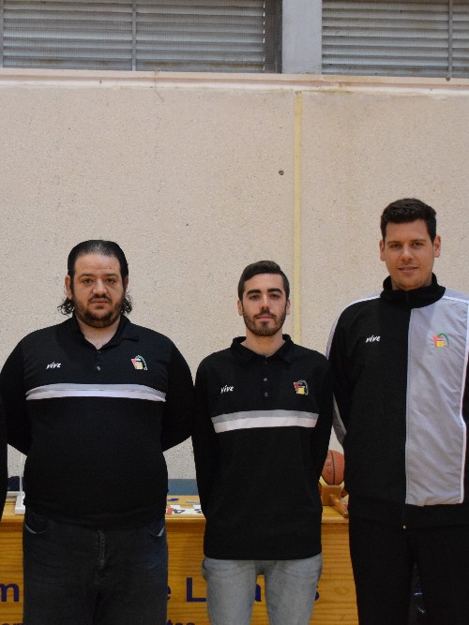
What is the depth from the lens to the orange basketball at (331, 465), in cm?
366.2
